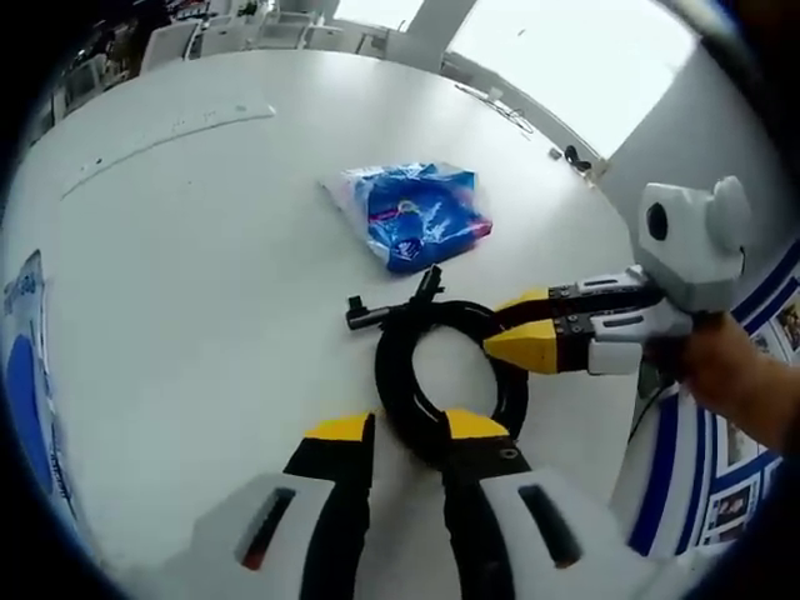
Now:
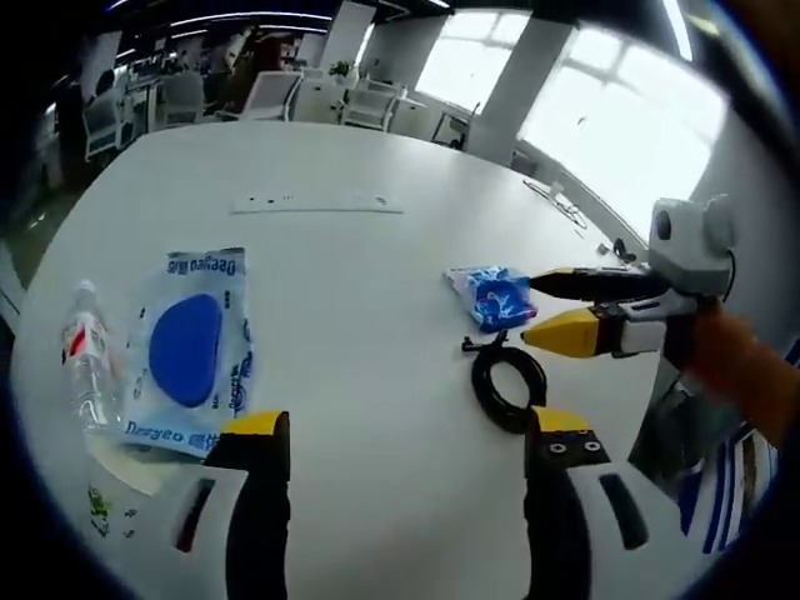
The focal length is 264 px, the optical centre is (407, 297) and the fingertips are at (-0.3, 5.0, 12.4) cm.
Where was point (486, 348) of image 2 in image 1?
[399, 312]
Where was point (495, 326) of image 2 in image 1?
[416, 262]
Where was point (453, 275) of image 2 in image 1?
[332, 182]
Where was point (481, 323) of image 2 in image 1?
[387, 258]
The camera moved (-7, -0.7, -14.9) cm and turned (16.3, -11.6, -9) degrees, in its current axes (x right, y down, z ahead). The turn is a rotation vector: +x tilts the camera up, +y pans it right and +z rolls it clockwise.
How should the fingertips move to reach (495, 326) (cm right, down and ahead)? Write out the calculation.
Match in image 1: (416, 262)
Lens distortion: too large to triangulate
Estimated depth ≈ 32.2 cm
Right of the camera ≈ 11.3 cm
Down from the camera ≈ 3.8 cm
From the fingertips = (right, down, depth) − fingertips = (11.3, 3.8, 32.2) − (-0.3, 5.0, 12.4) = (11.6, -1.2, 19.8) cm
Between the fingers? no
